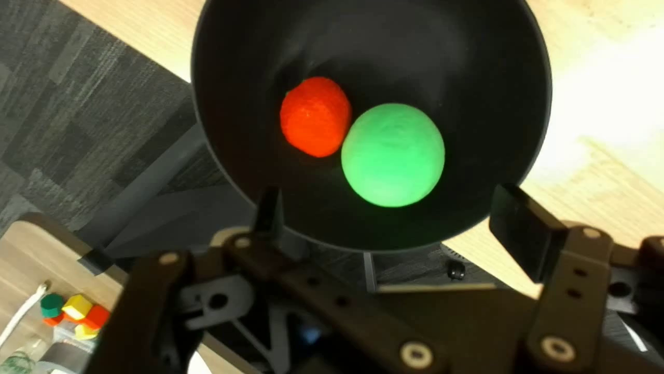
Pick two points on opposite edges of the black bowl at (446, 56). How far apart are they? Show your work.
Physical span ~ 16.9 cm
Edge pixels: (203, 125), (546, 125)
Span in the image = 546 - 203 = 343 px
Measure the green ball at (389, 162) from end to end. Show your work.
Physical span ~ 5.5 cm
Edge pixels: (371, 202), (416, 108)
Span in the image = sqrt((416 - 371)**2 + (202 - 108)**2) = 104 px
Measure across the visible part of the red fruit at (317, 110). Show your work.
Physical span ~ 4.3 cm
Edge pixels: (299, 148), (333, 81)
Span in the image = sqrt((333 - 299)**2 + (148 - 81)**2) = 75 px
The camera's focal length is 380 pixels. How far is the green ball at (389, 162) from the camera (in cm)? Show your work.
Depth = focal length * physical span / span in the image = 380 * 5.5 / 104 = 20.1 cm
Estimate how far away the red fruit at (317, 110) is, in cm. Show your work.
Depth = focal length * physical span / span in the image = 380 * 4.3 / 75 = 21.8 cm
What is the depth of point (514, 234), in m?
0.15
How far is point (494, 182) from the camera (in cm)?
19.9
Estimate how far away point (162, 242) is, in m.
1.07
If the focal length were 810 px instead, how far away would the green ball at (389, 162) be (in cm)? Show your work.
Depth = focal length * physical span / span in the image = 810 * 5.5 / 104 = 42.8 cm
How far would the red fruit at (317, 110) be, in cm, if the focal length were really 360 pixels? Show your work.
Depth = focal length * physical span / span in the image = 360 * 4.3 / 75 = 20.6 cm
